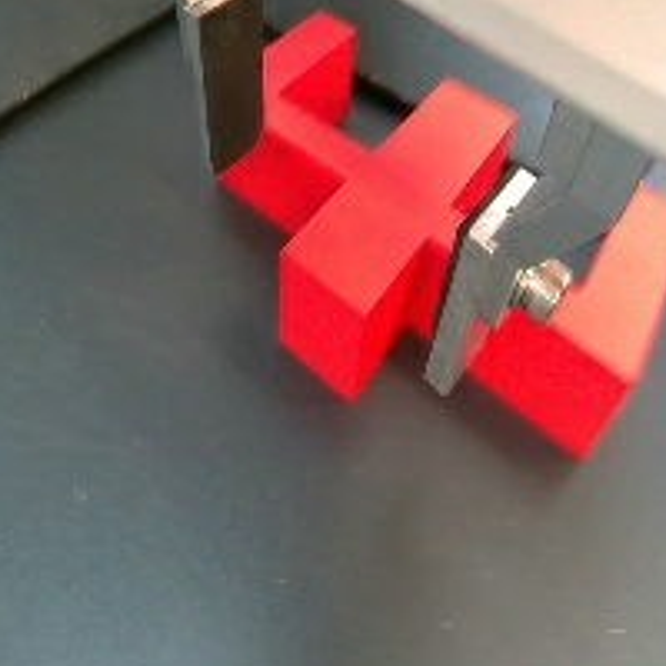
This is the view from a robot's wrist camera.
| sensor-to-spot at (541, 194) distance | 10.3 cm |
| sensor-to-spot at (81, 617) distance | 12.4 cm |
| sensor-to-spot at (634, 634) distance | 13.8 cm |
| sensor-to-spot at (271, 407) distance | 16.1 cm |
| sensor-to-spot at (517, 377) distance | 16.3 cm |
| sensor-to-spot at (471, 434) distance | 16.4 cm |
